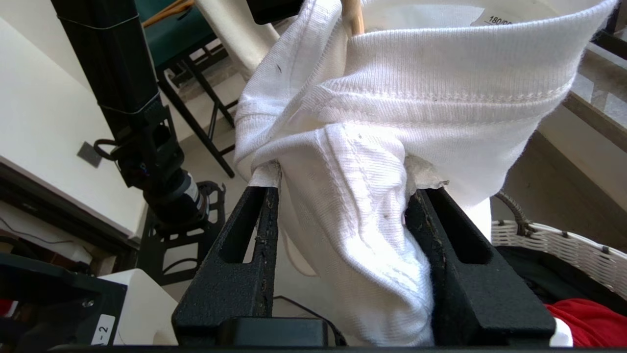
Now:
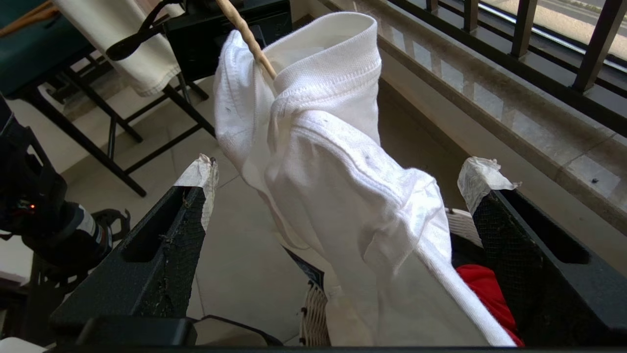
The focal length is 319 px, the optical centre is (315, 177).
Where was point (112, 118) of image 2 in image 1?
[215, 103]
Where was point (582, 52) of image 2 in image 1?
out of view
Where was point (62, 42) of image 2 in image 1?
[189, 32]
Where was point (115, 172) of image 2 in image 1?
[212, 152]
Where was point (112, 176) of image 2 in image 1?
[209, 155]
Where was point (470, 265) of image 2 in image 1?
[584, 300]
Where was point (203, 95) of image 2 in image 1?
hidden
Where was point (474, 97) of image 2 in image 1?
[607, 110]
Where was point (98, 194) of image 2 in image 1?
[194, 170]
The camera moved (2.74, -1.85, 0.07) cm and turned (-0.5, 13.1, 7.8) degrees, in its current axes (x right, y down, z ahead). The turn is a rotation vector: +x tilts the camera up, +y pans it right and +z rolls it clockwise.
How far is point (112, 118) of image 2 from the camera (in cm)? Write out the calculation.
Same point in image 1: (215, 103)
Lens distortion: small
With the camera's turn undone = (215, 103) rotated by (0.5, -13.1, -7.8) degrees = (116, 113)
Parallax in y = 113 - 118 = -5 px, too small to triangulate
Depth ≈ 139.5 cm
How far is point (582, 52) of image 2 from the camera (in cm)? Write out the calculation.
Same point in image 1: out of view, so can't triangulate
Depth ≈ 53.7 cm
